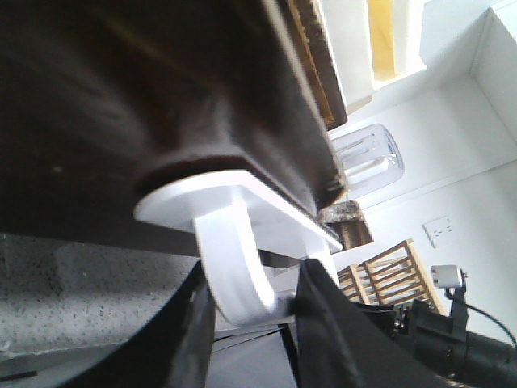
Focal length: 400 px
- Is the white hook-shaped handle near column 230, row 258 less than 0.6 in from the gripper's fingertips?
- No.
